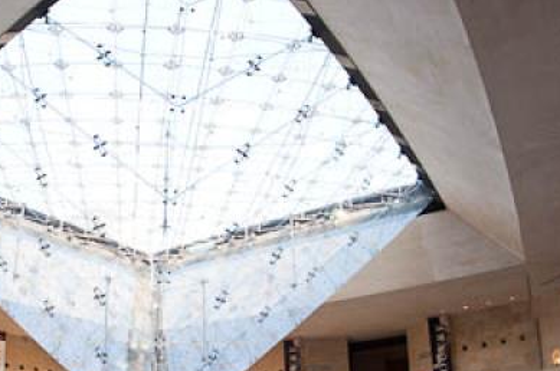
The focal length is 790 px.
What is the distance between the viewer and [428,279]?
1096 inches

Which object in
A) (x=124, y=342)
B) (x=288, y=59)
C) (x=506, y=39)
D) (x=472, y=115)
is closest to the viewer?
(x=506, y=39)

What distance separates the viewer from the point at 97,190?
26671mm

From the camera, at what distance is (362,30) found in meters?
17.0

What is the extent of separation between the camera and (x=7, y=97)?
68.3 feet

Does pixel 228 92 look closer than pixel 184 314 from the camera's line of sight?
Yes

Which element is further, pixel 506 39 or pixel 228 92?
pixel 228 92

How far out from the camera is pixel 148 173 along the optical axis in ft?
84.8

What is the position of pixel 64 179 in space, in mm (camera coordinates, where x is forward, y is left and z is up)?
(25545, 7115, 226)

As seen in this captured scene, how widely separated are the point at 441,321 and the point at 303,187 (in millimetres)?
11338

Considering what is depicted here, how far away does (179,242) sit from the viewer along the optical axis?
2940 centimetres

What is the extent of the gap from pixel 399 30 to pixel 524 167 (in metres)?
4.48

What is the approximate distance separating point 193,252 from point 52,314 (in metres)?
7.00

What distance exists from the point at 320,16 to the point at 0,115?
9.50m

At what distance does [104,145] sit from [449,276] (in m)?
12.4

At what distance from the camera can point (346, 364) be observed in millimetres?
38117

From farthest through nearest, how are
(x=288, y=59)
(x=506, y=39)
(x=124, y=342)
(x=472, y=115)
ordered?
(x=124, y=342) → (x=288, y=59) → (x=472, y=115) → (x=506, y=39)

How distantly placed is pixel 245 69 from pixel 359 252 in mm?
8103

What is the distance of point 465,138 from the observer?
18215 mm

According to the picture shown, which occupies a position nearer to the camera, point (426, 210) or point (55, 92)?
point (55, 92)

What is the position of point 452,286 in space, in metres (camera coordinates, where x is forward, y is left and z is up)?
(28.63, -6.16, -3.67)

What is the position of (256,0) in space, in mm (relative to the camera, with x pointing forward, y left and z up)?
(18515, 558, 4199)

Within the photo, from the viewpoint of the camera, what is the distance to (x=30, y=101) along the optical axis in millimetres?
21303
